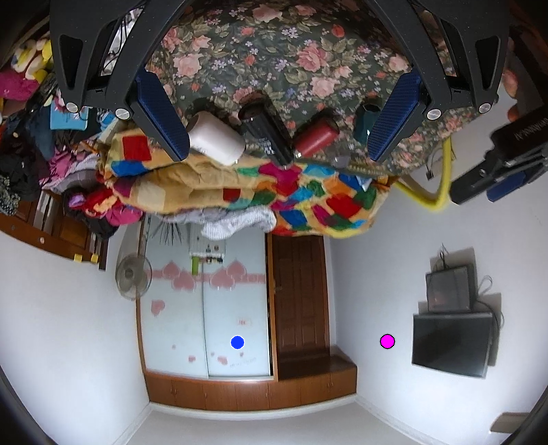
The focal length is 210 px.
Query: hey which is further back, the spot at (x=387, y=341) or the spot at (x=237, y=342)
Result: spot at (x=237, y=342)
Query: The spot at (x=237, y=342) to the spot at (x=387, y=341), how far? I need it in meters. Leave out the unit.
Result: 1.54
